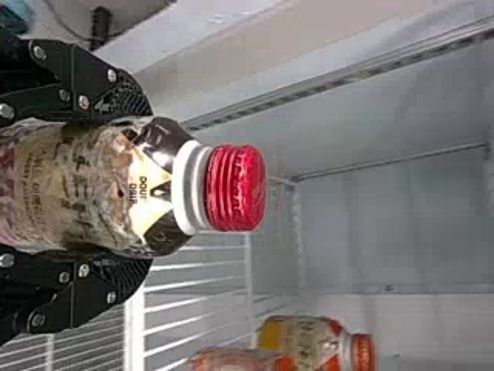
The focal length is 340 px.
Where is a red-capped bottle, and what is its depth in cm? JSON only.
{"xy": [118, 186], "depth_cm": 12.4}
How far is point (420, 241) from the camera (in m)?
0.484
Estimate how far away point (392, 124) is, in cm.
34.8
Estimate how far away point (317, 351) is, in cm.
35.8
